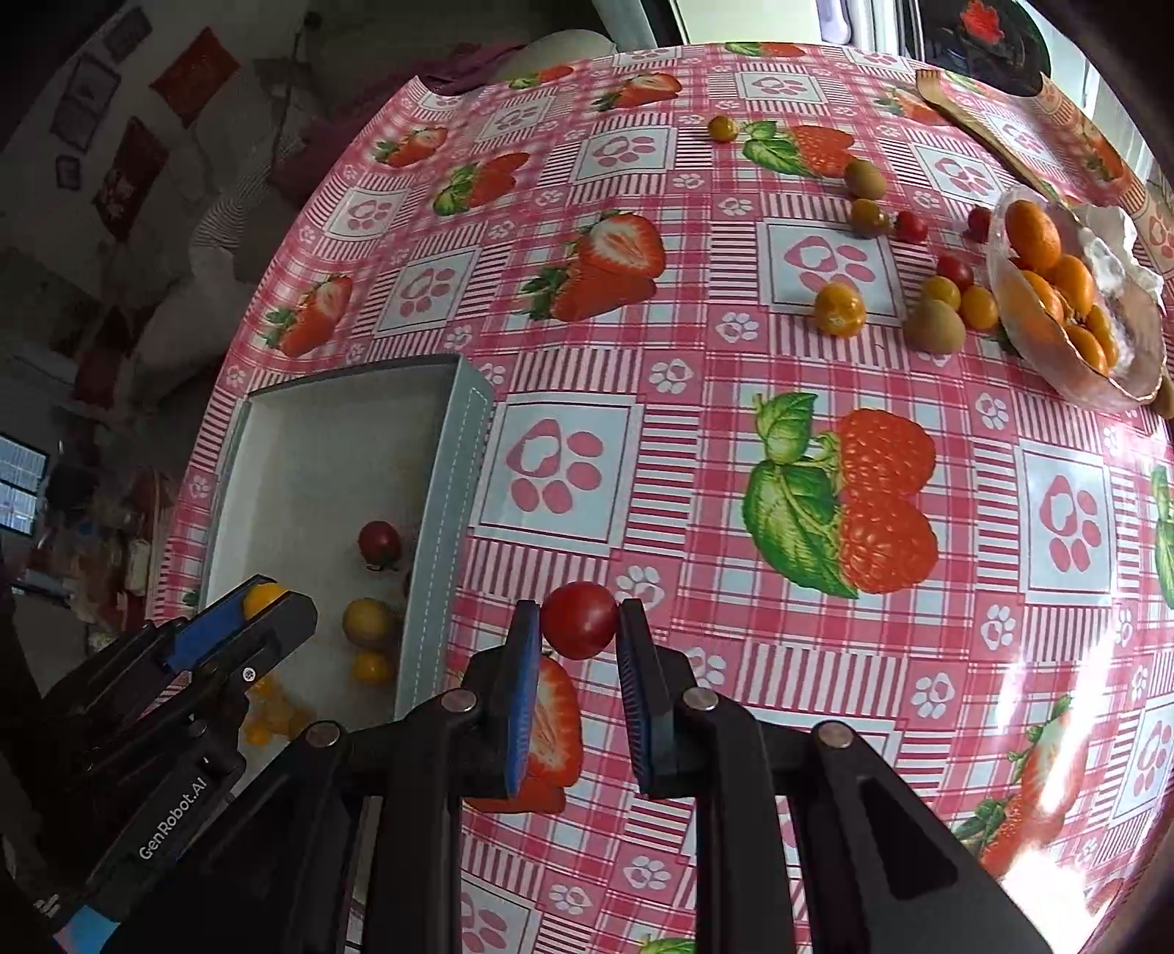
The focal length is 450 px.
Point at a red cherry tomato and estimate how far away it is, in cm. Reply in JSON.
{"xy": [580, 614], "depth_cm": 11.2}
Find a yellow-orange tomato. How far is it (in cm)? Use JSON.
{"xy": [837, 312], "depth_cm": 15.4}
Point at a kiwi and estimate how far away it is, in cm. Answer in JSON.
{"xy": [935, 329], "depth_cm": 13.5}
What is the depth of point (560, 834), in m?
0.155
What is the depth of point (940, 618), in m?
0.127
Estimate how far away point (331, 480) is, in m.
0.250
